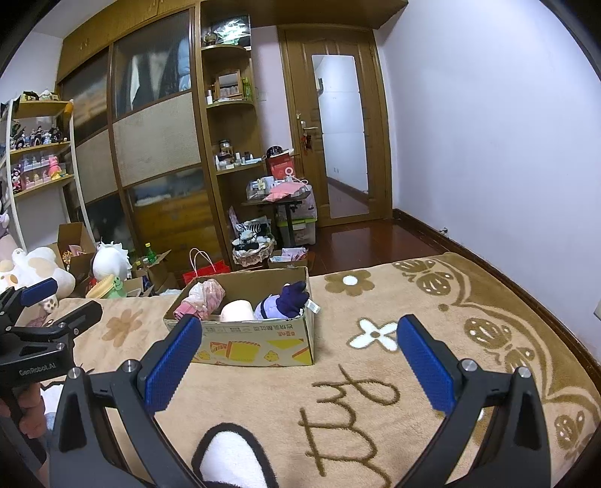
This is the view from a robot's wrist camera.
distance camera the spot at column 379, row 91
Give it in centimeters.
171.0 cm
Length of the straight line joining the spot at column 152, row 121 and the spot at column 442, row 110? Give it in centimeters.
193.4 cm
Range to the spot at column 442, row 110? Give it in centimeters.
116.3 cm
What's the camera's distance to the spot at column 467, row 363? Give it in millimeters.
60 mm
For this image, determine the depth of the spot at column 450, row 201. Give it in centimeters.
138.2 cm
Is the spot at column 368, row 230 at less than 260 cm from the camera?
yep
